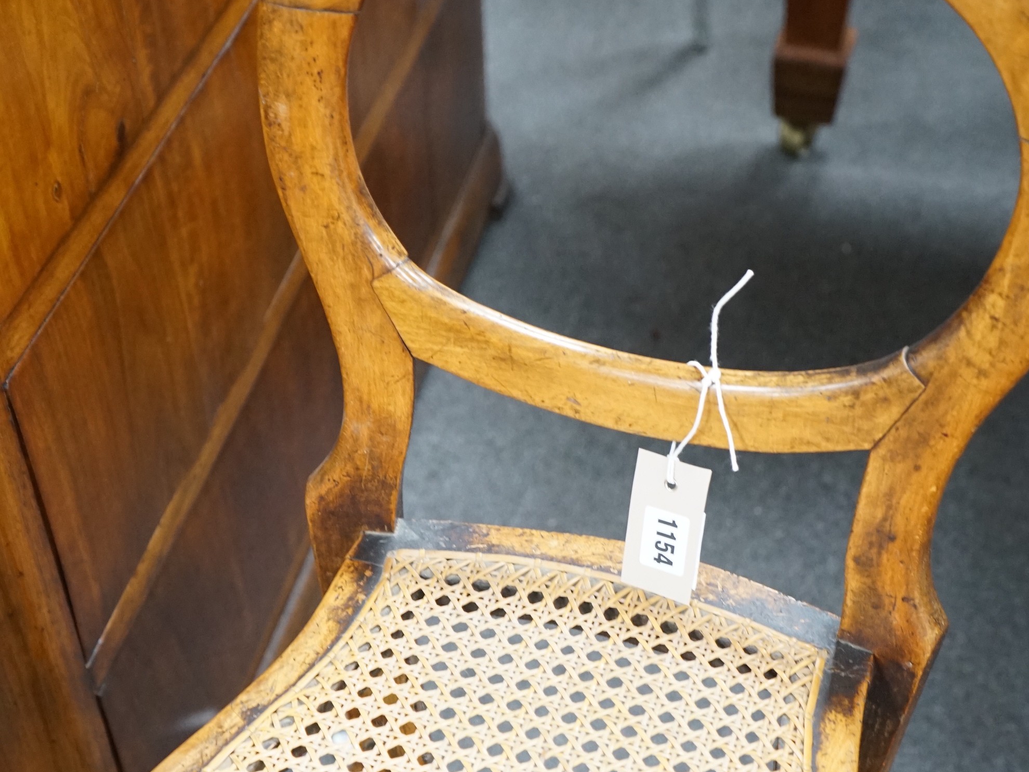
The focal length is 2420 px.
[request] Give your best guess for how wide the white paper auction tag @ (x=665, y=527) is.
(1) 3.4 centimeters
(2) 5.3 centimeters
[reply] 1
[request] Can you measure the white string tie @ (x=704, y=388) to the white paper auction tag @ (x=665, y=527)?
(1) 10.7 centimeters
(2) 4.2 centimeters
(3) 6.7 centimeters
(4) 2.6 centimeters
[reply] 3
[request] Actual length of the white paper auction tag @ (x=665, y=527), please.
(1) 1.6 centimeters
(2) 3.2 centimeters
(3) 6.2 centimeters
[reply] 3
